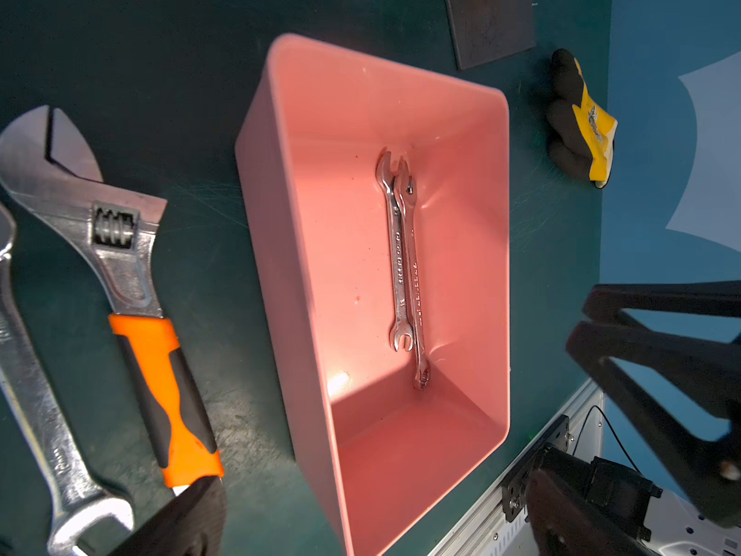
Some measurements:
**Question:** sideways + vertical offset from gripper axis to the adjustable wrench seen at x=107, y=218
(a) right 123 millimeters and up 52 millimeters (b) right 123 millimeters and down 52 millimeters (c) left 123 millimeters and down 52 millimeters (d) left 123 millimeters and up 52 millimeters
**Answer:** d

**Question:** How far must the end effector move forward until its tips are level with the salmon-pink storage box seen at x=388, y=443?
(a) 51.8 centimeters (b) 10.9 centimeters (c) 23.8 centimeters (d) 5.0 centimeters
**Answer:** b

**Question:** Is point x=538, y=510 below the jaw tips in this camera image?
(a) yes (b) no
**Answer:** a

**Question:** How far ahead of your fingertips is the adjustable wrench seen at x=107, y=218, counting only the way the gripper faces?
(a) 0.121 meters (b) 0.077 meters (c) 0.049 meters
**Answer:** b

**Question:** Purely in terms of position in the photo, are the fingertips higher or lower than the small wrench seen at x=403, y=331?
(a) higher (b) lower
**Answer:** b

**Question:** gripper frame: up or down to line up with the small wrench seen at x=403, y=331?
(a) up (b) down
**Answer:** b

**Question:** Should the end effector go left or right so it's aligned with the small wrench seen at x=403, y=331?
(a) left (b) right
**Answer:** b

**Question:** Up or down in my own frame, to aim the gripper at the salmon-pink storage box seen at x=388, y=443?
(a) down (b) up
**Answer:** a

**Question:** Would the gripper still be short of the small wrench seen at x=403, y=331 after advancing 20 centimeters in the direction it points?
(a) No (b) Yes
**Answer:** a

